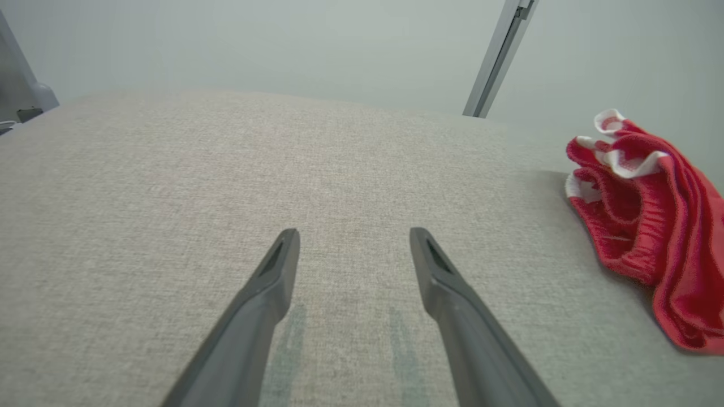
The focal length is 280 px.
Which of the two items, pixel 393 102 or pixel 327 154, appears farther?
pixel 393 102

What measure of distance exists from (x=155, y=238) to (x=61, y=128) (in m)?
0.200

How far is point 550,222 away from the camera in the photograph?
8.04 inches

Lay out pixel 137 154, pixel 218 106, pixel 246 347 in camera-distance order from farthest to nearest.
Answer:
pixel 218 106 → pixel 137 154 → pixel 246 347

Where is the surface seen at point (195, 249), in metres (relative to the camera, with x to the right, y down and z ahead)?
(-0.091, 0.020, 0.150)

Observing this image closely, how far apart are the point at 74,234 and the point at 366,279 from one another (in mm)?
167

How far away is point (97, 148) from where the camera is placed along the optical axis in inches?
8.41

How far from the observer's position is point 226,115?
278 mm

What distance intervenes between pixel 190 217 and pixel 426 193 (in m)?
0.159

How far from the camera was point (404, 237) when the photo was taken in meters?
0.175

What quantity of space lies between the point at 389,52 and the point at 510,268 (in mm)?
551

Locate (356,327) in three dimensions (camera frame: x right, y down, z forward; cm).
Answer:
(-0.3, 5.4, 13.0)

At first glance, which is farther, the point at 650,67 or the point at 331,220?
the point at 650,67

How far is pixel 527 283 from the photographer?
160 millimetres

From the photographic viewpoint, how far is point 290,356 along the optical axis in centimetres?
11.8

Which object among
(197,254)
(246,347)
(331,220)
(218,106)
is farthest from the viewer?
(218,106)

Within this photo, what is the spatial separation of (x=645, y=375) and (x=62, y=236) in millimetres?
318

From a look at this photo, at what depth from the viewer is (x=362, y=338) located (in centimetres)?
12.7

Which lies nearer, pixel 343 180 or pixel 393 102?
pixel 343 180

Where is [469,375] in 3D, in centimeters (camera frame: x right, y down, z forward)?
(2.3, 3.5, 5.9)

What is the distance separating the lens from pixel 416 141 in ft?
0.918

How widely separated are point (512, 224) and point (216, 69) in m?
0.641

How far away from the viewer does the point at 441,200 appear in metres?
0.207
